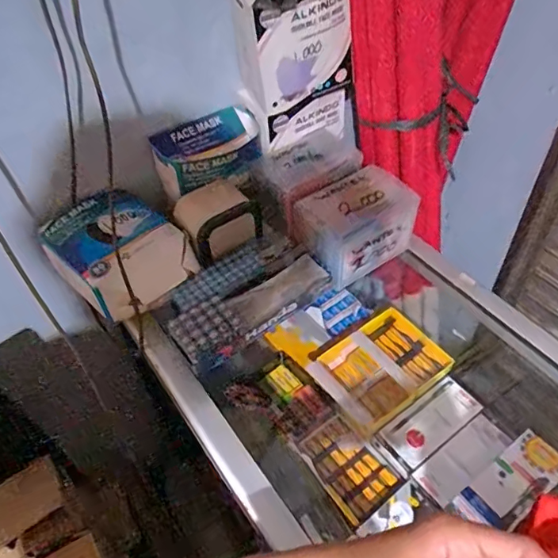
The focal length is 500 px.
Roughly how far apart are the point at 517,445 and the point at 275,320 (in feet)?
1.157

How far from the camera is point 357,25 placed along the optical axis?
23.68 inches

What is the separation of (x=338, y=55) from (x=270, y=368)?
0.471 meters

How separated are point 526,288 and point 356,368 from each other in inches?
18.57

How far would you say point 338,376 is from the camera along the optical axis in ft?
2.429

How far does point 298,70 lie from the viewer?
0.603 m

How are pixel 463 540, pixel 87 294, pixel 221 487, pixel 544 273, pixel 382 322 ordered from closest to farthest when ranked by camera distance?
1. pixel 463 540
2. pixel 87 294
3. pixel 221 487
4. pixel 382 322
5. pixel 544 273

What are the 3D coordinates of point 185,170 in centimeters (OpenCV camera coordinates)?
(-11.1, -12.9, 60.2)

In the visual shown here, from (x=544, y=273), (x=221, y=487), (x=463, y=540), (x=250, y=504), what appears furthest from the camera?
(x=544, y=273)

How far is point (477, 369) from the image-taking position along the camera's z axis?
74.2cm

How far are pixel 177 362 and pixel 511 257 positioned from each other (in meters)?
0.737

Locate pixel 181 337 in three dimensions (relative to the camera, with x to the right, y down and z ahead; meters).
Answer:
(-0.100, 0.060, 0.519)

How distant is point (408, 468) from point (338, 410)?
12.3 centimetres

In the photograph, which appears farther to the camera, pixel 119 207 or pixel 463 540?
pixel 119 207

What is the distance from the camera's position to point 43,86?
59.6 centimetres

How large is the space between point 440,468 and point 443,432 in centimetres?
5.0

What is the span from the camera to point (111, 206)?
1.938 feet

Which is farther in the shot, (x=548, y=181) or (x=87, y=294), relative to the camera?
(x=548, y=181)

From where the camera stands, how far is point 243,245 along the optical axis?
60.7cm

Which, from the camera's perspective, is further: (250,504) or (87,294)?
(87,294)

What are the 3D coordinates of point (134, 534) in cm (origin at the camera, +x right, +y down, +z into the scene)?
(-19.4, 34.2, 67.4)

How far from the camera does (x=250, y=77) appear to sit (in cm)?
63.1

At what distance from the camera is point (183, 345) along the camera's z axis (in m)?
0.514
